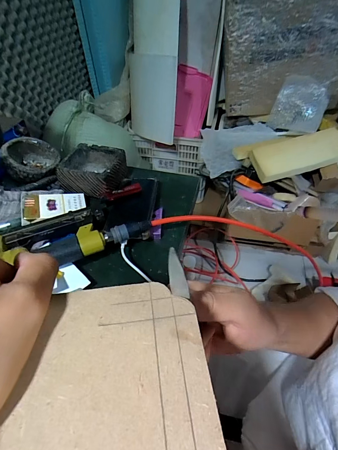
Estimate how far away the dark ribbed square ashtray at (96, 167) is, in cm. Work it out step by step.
Opposite edges: (56, 170), (127, 170)
Physical size ≈ 14.2 cm
Size in pixels = 127 - 56 = 71 px
Focal length ≈ 260 px
Distance from the camera = focal length * physical size / size in pixels = 260 * 14.2 / 71 = 52.0 cm
